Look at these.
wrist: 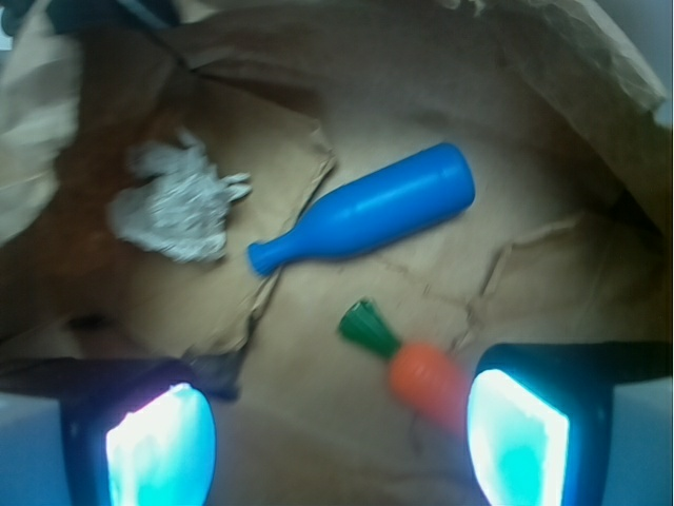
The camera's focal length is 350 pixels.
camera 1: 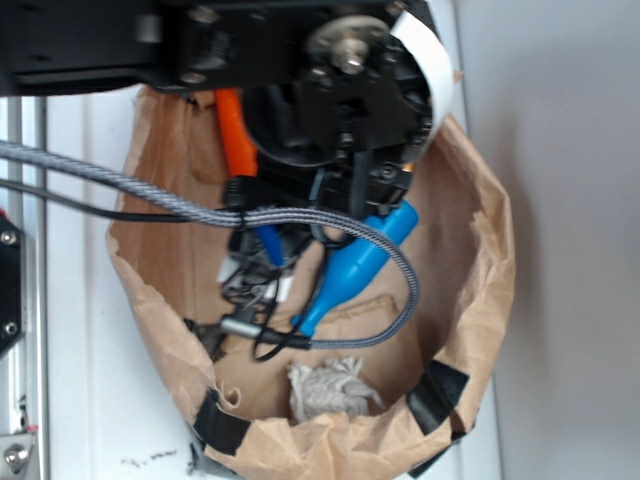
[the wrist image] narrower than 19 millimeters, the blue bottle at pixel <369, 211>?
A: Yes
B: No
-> B
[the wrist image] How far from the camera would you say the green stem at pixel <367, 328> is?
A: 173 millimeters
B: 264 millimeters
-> A
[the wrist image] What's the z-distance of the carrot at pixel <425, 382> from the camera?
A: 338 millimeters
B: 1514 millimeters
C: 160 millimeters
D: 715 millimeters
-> C
